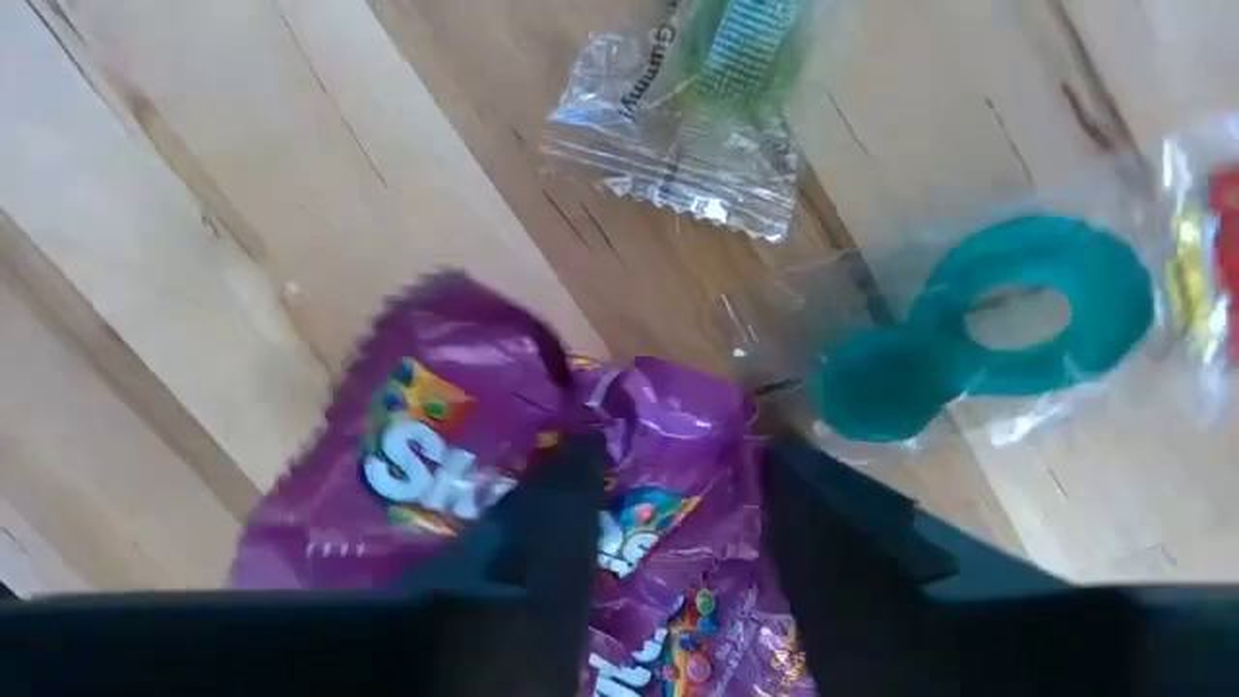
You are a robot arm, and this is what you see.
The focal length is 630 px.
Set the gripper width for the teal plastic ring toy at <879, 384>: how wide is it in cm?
2.4

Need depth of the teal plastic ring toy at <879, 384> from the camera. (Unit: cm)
9.9

